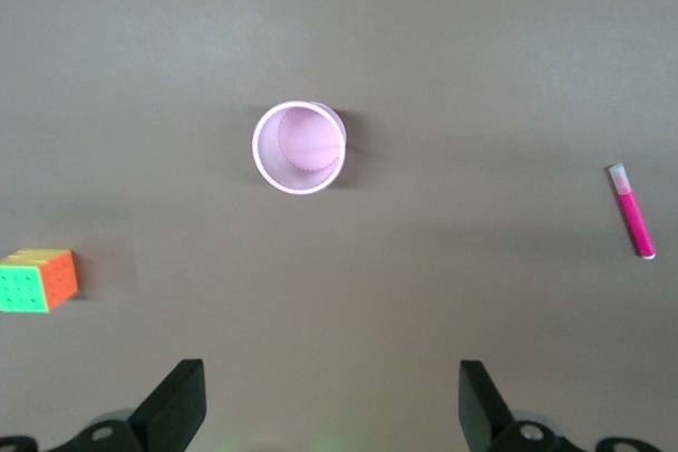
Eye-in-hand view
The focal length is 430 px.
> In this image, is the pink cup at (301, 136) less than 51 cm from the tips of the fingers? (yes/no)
yes
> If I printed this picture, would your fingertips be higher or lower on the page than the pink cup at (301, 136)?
lower
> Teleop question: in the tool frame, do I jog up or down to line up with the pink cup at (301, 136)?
up
